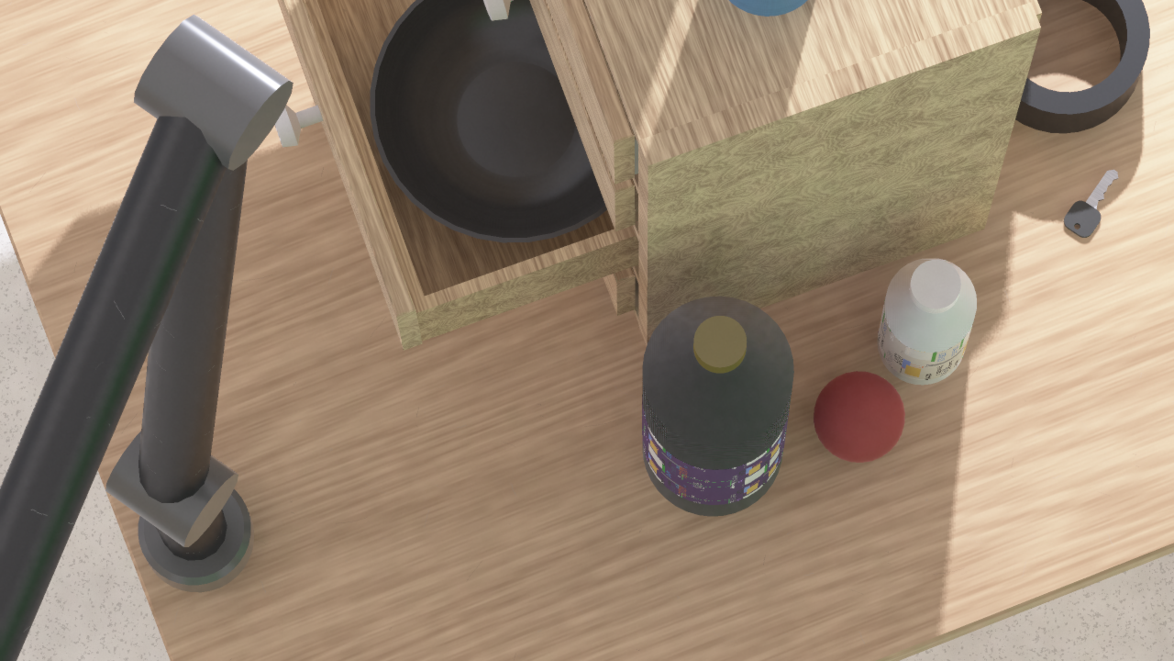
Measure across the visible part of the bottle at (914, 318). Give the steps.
Physical size ≈ 5.4 cm
Opposite edges: (882, 310), (969, 332)
Size in pixels = √((969 − 882)² + (332 − 310)²) = 90 px
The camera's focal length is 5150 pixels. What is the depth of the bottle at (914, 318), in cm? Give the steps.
Distance from the camera = focal length × physical size ÷ size in pixels = 5150 × 5.4 ÷ 90 = 309.0 cm
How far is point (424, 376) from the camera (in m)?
3.23
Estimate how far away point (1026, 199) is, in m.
3.25
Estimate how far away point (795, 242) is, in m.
3.08
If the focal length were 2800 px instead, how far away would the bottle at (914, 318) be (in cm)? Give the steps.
Distance from the camera = focal length × physical size ÷ size in pixels = 2800 × 5.4 ÷ 90 = 168.0 cm
